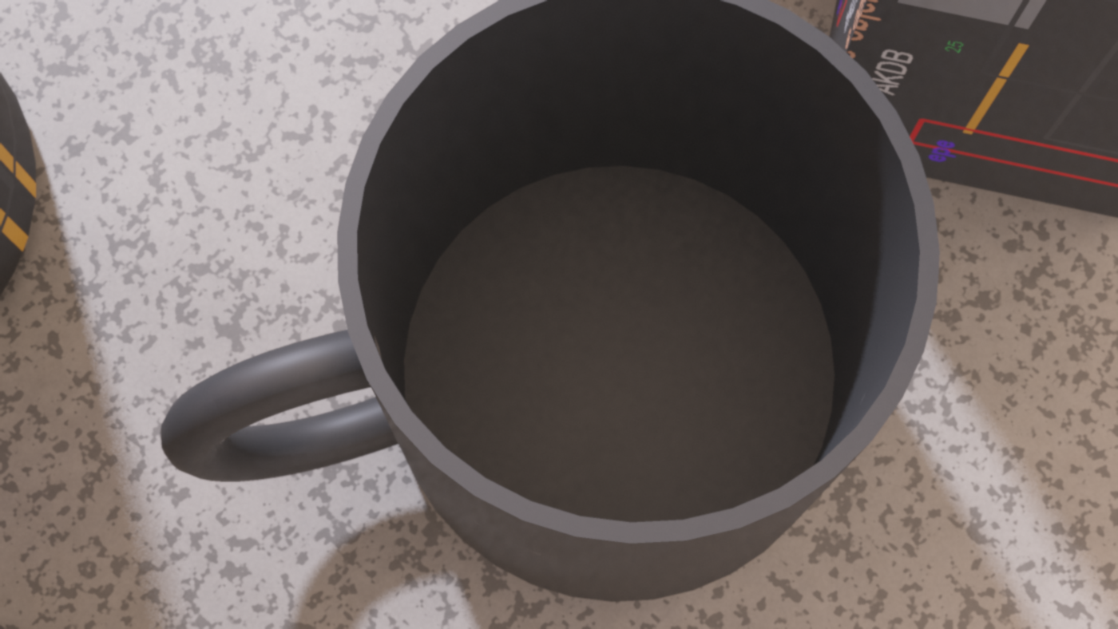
Relative to the camera, the mug at (x=608, y=292) sits at a depth of 33 centimetres.
The camera sees pixel (x=493, y=147) at a depth of 30 centimetres.
Looking through the camera, pixel (x=610, y=449) is about 32 centimetres away.
From the lens, pixel (x=541, y=477) is about 32 centimetres away.
